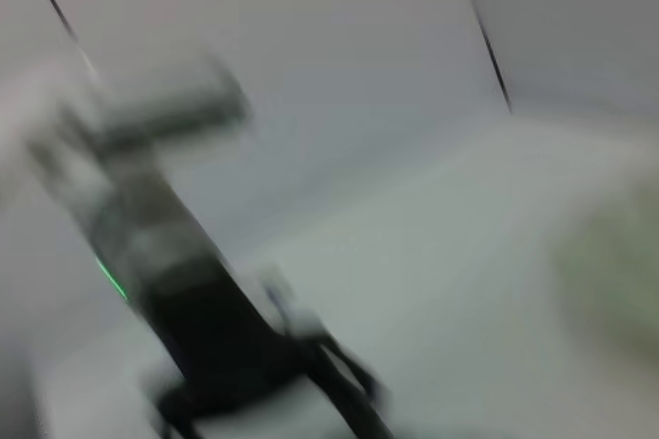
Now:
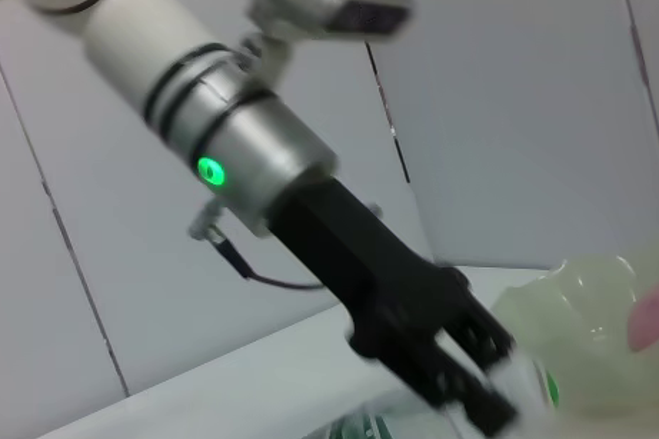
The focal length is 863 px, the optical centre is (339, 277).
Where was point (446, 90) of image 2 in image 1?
out of view
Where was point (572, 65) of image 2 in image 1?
out of view
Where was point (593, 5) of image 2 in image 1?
out of view
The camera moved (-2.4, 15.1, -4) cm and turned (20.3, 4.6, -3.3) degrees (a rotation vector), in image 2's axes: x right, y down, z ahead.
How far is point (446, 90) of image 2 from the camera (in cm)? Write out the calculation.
In image 1: out of view, so can't triangulate
Depth ≈ 92.2 cm
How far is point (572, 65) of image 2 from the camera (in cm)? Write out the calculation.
In image 1: out of view, so can't triangulate
Depth ≈ 74.7 cm
